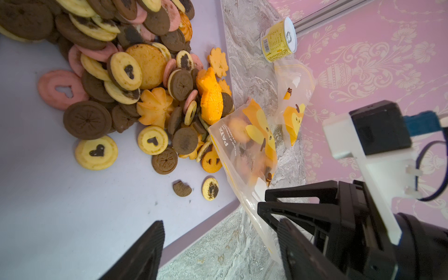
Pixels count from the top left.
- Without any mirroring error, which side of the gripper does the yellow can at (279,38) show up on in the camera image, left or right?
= right
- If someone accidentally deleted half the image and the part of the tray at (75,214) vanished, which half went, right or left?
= left
